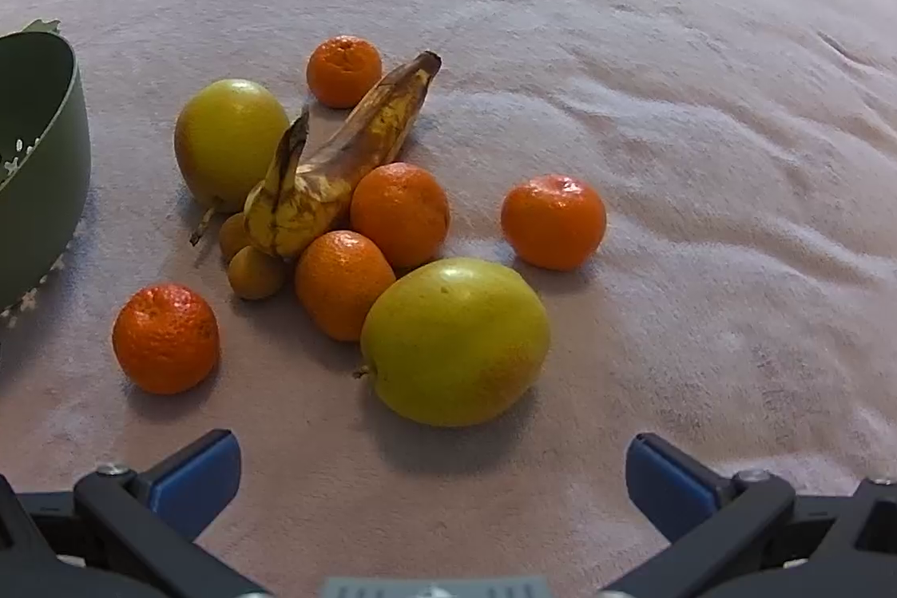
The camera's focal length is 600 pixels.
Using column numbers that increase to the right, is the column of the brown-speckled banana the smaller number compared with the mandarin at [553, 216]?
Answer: yes
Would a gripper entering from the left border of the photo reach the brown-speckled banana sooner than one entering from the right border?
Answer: yes
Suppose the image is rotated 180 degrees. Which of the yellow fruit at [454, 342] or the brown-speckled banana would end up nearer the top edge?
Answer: the yellow fruit
